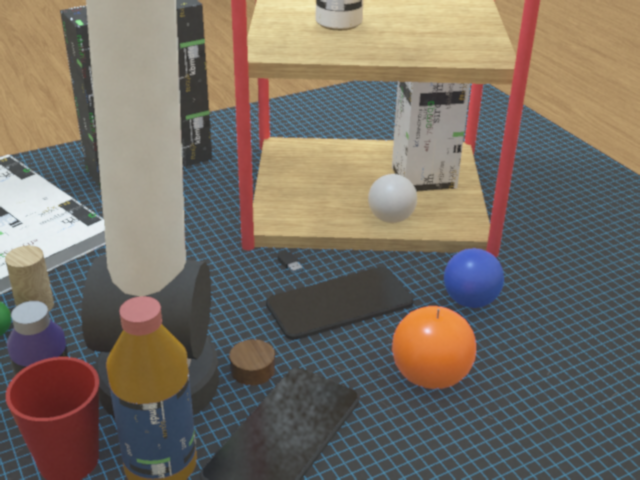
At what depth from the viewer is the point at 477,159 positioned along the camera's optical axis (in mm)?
1184

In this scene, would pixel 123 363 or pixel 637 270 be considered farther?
pixel 637 270

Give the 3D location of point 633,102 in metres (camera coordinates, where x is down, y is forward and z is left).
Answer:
(-0.515, 3.214, -1.173)

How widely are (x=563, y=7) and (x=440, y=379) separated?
3644 millimetres

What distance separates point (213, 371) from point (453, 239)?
0.348 meters

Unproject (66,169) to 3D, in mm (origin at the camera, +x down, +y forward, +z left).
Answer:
(-94, 1145, 338)

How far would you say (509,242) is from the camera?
1020mm

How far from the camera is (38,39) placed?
3629 millimetres

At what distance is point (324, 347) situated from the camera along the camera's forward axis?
0.863 metres

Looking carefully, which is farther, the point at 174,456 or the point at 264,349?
the point at 264,349

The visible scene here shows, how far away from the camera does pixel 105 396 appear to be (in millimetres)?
766

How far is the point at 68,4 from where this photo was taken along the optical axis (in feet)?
13.066

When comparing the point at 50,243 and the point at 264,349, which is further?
the point at 50,243

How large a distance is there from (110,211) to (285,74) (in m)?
0.272

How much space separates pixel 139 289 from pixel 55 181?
46.4 centimetres

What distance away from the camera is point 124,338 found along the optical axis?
64.9 centimetres

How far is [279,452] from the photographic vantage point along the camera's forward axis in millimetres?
739

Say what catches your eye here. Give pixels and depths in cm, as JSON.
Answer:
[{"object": "cylinder", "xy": [252, 362], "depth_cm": 81.3}]
